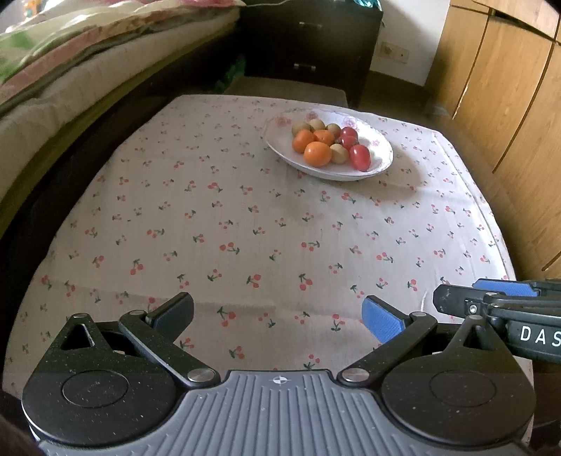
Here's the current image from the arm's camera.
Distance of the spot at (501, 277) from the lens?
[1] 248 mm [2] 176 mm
[1]

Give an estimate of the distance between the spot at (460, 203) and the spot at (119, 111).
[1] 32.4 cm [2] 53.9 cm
[2]

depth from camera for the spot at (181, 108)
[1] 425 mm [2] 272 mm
[1]

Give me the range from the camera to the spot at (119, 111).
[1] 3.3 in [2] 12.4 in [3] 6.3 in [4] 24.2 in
[2]

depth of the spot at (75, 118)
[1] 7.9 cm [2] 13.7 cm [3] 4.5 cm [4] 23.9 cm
[4]

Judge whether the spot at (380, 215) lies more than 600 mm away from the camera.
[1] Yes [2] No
[2]

